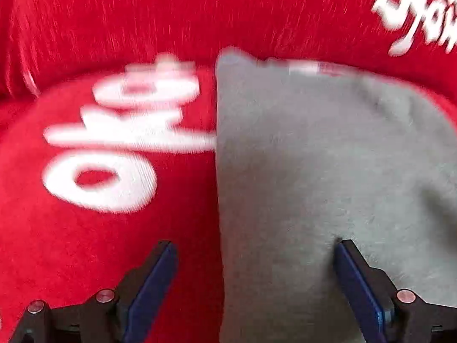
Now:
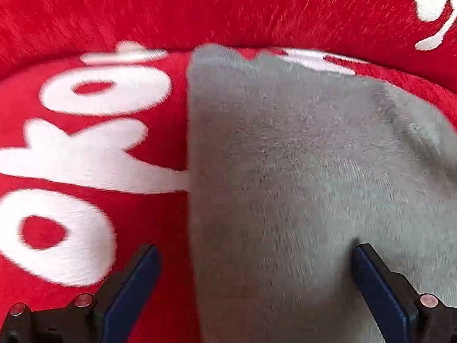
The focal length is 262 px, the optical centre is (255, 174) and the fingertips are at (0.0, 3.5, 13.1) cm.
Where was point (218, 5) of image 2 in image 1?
[233, 28]
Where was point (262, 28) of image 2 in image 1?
[266, 44]
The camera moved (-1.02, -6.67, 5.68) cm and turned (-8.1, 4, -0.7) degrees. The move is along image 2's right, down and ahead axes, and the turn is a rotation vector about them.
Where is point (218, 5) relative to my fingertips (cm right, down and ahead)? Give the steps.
Same point in image 1: (233, 28)
Lens distortion: large, but it mostly cancels out here
With the camera's turn undone = (233, 28) rotated by (8.1, -4, 0.7) degrees = (214, -27)
Disparity in y = -27 - 5 = -32 px
Pixels from centre = -27 - 174 = -201 px
Depth = (focal length * move down - pixels from centre * move ahead) / disparity = (262 * (-6.67) - (-201) * 5.68) / (-32) = (-1747.54 - (-1141.68)) / (-32) = -605.86 / (-32) = 18.9 cm
Right of the camera ~ -3.2 cm
Down from the camera ~ -14.4 cm
From the fingertips = (right, down, depth) - fingertips = (-3.2, -14.4, 18.9) - (0.0, 3.5, 13.1) = (-3.2, -17.9, 5.8) cm
Between the fingers? no
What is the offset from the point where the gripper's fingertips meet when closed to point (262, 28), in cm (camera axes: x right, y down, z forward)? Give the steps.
Same point in image 1: (266, 44)
Lens distortion: large, but it mostly cancels out here
With the camera's turn undone = (266, 44) rotated by (8.1, -4, 0.7) degrees = (250, -6)
Disparity in y = -6 - 28 = -34 px
Pixels from centre = -6 - 174 = -180 px
Depth = (focal length * move down - pixels from centre * move ahead) / disparity = (262 * (-6.67) - (-180) * 5.68) / (-34) = (-1747.54 - (-1022.4)) / (-34) = -725.14 / (-34) = 21.3 cm
Right of the camera ~ 0.6 cm
Down from the camera ~ -13.3 cm
From the fingertips = (right, down, depth) - fingertips = (0.6, -13.3, 21.3) - (0.0, 3.5, 13.1) = (0.6, -16.8, 8.2) cm
Between the fingers? no
